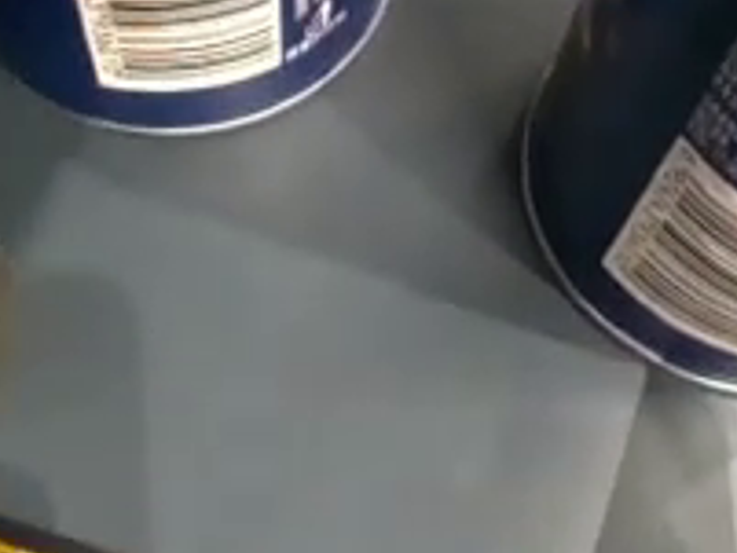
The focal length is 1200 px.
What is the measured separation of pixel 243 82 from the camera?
0.17 m

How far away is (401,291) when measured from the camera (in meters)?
0.17

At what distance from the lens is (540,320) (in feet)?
0.56

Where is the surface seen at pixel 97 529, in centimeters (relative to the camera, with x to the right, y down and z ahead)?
(-3.5, 3.3, 15.5)

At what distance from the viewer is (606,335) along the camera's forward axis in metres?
0.17

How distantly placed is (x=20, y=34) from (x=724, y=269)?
0.10 metres

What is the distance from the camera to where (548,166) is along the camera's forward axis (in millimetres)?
164

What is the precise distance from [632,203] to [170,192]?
0.07 m

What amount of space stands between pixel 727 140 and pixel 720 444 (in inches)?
2.12

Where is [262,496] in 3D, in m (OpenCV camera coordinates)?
(-0.014, 0.029, 0.158)

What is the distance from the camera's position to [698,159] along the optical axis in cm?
13.0

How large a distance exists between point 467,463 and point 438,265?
0.03 m

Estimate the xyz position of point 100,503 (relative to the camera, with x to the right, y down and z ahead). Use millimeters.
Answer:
(-35, 30, 157)

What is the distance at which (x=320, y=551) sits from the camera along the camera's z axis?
155 millimetres

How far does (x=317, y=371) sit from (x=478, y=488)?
0.089 ft

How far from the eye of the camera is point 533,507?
0.519 feet

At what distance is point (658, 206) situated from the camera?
5.56 inches
